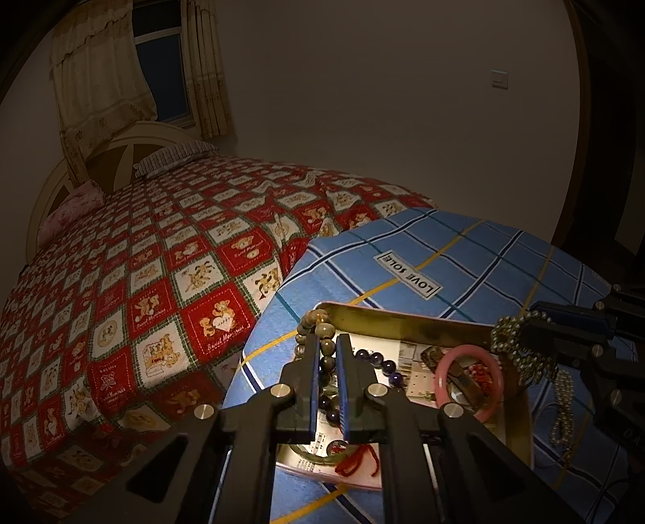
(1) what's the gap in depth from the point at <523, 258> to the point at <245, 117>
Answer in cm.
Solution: 156.0 cm
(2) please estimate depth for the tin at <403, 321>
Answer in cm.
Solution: 21.8 cm
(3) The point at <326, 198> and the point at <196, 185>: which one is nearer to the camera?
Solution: the point at <326, 198>
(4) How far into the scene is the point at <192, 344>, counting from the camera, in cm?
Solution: 27.6 cm
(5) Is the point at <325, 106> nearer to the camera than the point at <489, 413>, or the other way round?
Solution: the point at <489, 413>
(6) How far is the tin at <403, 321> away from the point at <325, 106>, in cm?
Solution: 183.1 cm
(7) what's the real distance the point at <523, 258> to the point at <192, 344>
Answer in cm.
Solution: 51.9 cm
